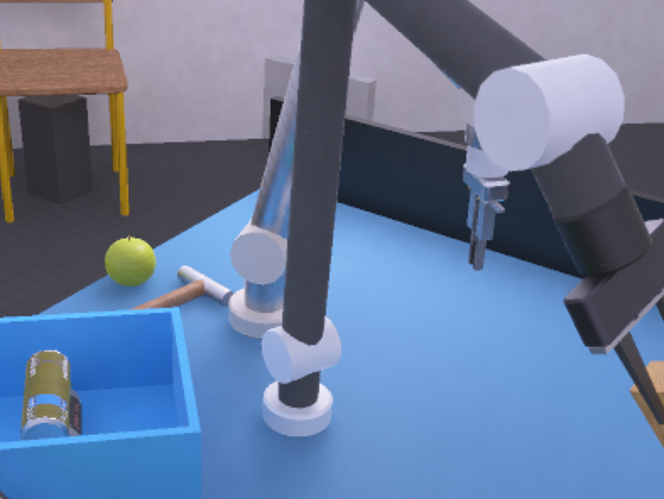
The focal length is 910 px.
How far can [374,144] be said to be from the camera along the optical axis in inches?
67.62

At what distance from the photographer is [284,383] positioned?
1.13 m

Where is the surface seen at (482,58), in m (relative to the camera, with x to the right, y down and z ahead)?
(0.109, -0.138, 0.674)

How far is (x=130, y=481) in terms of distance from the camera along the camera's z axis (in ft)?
3.24

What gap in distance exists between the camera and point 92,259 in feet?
9.27

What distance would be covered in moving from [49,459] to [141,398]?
26.4 centimetres

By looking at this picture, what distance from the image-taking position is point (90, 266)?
2787 mm

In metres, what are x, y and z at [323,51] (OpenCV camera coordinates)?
(-0.009, -0.201, 0.942)

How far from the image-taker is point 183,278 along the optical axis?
147.5 centimetres

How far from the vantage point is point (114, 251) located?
56.43 inches

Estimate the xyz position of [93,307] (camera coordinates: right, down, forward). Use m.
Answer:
(-0.372, 0.090, 1.406)

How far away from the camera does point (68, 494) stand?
3.205ft

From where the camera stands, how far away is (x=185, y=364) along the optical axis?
108.6 centimetres
